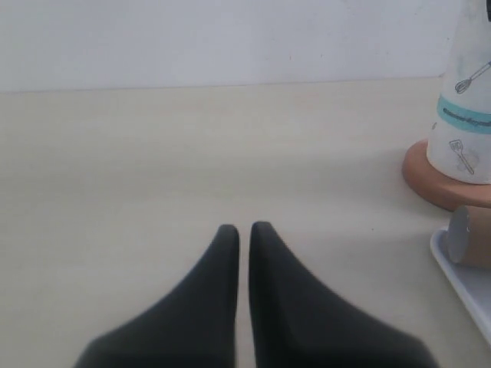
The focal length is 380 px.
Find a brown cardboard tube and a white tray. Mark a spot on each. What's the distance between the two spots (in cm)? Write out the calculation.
Brown cardboard tube: at (469, 228), depth ≈ 29.5 cm
White tray: at (471, 283), depth ≈ 30.0 cm
Gap across the image ≈ 4.4 cm
Depth gap = 30.0 - 29.5 = 0.5 cm
Distance = √(gap across the image² + depth gap²) = √(4.4² + 0.5²) = 4.4 cm
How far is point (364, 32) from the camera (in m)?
0.60
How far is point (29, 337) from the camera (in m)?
0.28
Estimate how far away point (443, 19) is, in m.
0.59
